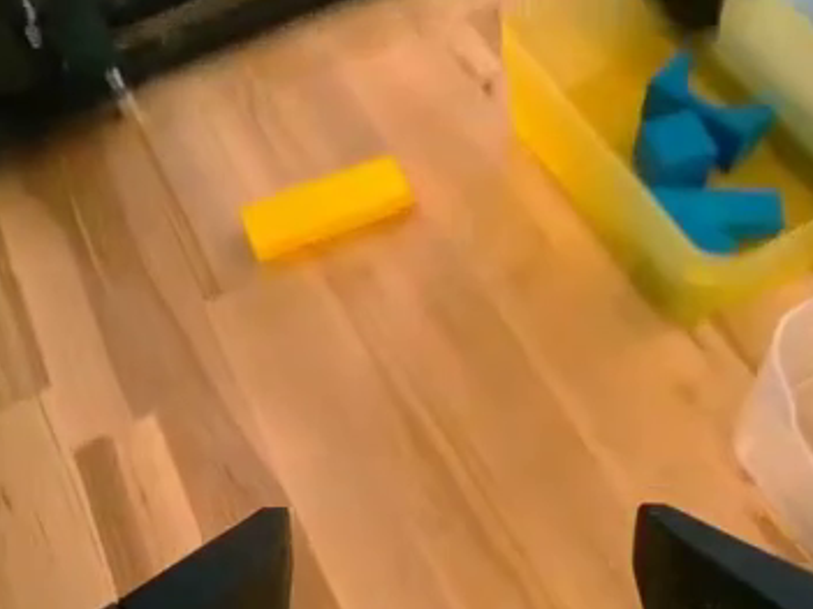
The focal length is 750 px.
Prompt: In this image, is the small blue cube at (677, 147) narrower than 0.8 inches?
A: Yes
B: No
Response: B: No

